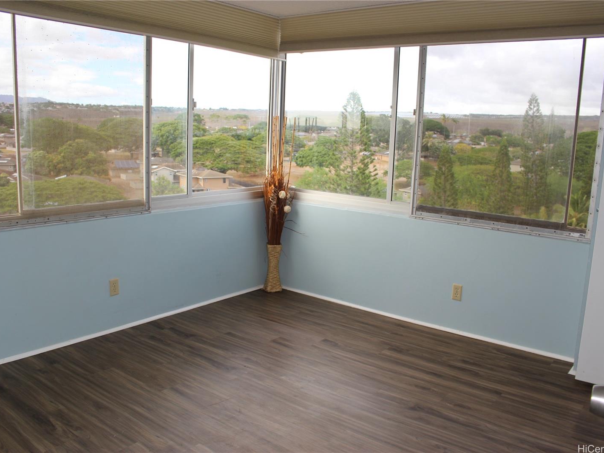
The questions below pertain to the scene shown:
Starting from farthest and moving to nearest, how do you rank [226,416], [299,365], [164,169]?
[164,169] → [299,365] → [226,416]

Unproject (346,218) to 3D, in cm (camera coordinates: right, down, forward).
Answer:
(37, -7, 444)

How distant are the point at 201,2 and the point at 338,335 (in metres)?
2.59

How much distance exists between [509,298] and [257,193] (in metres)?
2.25

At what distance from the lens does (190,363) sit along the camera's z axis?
10.9ft

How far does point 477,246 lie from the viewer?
3800mm

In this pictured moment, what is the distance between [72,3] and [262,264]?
2.56m

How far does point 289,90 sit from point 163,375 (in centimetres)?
273

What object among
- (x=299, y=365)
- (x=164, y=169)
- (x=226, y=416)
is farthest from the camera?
(x=164, y=169)

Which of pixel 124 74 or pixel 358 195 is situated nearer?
pixel 124 74

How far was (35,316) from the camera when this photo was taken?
3.29m

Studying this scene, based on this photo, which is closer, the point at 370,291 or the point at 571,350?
the point at 571,350

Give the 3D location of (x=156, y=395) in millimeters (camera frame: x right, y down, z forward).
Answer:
(-787, 914, 2920)

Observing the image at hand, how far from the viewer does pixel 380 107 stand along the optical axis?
13.9ft

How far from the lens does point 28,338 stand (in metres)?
3.28

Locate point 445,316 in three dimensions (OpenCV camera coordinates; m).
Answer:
(1.07, 0.67, 4.01)

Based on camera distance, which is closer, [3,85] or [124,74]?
[3,85]

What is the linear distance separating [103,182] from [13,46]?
0.97 m

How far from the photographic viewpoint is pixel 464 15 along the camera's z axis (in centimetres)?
361

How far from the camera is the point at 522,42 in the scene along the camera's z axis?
3496 mm

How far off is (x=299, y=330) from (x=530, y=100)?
221 cm

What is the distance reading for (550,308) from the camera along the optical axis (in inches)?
140

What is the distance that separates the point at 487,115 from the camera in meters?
3.68
